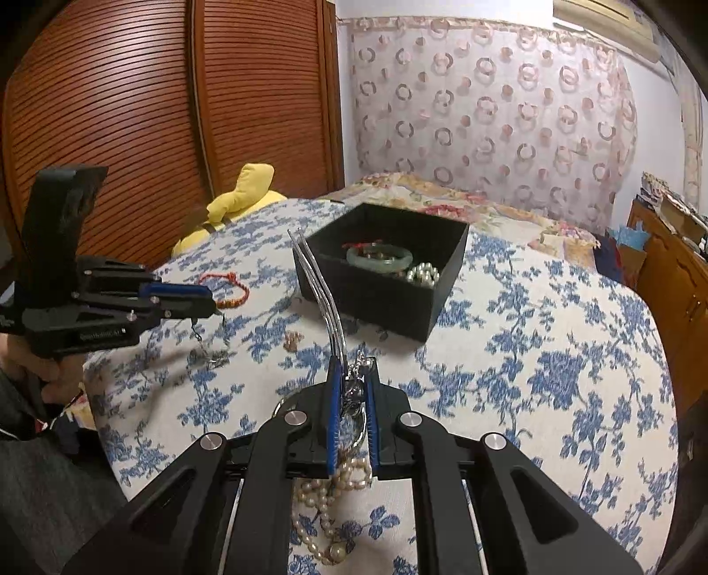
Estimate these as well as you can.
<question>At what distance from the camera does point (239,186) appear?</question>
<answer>Seen from the camera, point (239,186) lies at a depth of 0.656 meters.</answer>
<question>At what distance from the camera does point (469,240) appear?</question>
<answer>Seen from the camera, point (469,240) lies at a depth of 0.343 meters.</answer>
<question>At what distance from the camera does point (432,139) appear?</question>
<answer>Seen from the camera, point (432,139) lies at a depth of 1.799 meters.</answer>
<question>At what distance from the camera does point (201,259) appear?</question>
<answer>Seen from the camera, point (201,259) lies at a depth of 0.354 meters.</answer>
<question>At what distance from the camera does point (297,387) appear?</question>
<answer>Seen from the camera, point (297,387) lies at a depth of 0.190 meters.</answer>
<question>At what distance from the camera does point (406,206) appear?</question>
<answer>Seen from the camera, point (406,206) lies at a depth of 1.204 meters.</answer>
